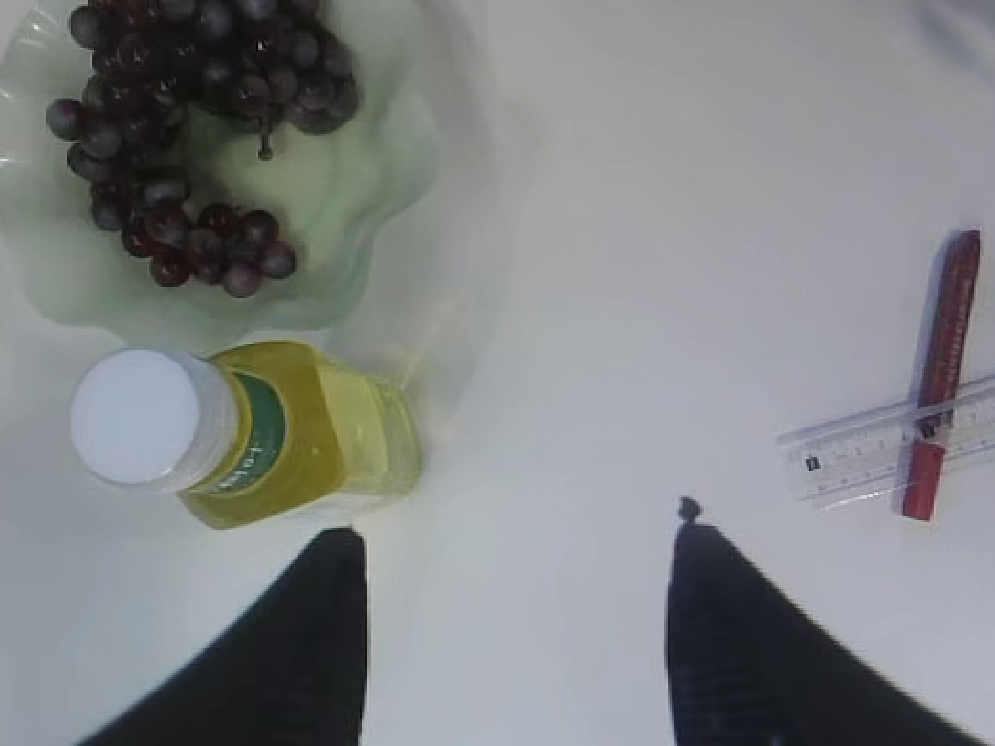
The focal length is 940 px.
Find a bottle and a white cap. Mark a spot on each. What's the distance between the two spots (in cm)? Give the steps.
Bottle: pixel (257, 431), depth ≈ 29.0 cm
White cap: pixel (155, 416), depth ≈ 25.7 cm
Gap in the image plane ≈ 2.0 cm
Depth gap = 29.0 - 25.7 = 3.3 cm
Total distance = sqrt(gap in the image plane^2 + depth gap^2) = sqrt(2.0^2 + 3.3^2) = 3.9 cm
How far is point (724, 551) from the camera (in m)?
0.108
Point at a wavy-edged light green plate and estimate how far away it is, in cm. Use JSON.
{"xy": [337, 186], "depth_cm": 47.7}
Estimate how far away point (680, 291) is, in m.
0.447
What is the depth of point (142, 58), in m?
0.415
